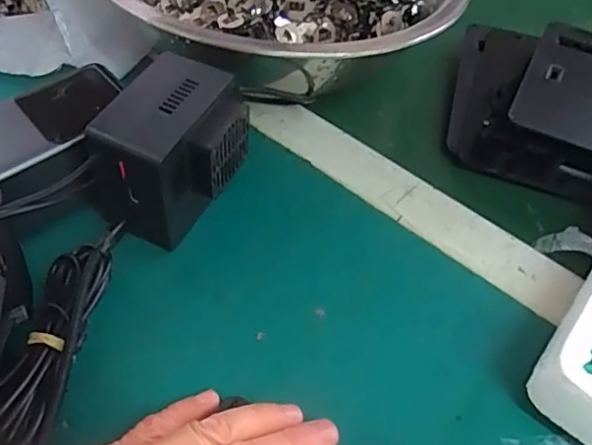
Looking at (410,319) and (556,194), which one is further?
(556,194)

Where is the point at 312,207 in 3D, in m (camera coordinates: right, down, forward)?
(0.010, -0.008, 0.341)

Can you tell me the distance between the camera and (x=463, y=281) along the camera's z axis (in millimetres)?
317

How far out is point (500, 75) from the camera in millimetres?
425

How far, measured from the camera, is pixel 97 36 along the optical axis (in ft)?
1.308

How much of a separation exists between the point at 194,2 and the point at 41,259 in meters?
0.194

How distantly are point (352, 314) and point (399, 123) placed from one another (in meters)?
0.169

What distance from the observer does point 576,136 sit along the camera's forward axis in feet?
1.168

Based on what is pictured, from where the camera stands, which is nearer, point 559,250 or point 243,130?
point 243,130

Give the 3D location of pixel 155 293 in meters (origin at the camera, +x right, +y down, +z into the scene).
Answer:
(-0.075, 0.038, 0.294)

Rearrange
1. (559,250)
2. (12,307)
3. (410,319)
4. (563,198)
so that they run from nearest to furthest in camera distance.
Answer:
(12,307)
(410,319)
(559,250)
(563,198)

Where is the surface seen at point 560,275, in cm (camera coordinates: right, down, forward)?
(14.7, 3.1, 32.4)

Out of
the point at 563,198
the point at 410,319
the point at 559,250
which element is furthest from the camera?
the point at 563,198

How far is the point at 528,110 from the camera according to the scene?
36.1cm

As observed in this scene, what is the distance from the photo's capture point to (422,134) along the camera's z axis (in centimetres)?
40.7

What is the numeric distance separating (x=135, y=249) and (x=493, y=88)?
0.276 meters

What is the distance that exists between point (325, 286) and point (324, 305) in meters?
0.012

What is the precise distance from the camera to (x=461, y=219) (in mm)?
344

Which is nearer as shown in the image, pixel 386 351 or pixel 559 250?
pixel 386 351

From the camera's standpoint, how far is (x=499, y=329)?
0.980 ft

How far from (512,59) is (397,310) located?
23.7cm

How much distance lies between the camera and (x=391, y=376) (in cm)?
27.9

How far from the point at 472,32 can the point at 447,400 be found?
0.294m
